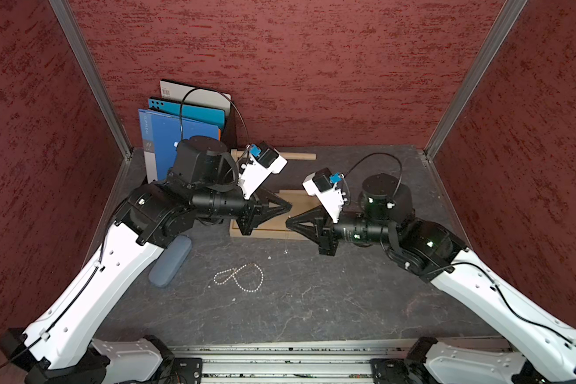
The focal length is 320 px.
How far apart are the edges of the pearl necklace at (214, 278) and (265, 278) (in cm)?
14.5
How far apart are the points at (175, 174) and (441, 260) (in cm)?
40.7
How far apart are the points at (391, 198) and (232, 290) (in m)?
0.577
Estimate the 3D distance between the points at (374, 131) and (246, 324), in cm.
81.9
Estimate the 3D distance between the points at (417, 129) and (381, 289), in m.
0.635
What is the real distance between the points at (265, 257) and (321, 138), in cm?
53.3
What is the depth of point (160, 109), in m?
0.948
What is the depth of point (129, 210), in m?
0.428
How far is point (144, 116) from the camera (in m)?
0.901
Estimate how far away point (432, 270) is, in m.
0.466
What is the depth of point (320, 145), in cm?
125.6
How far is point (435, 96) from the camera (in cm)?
108.5
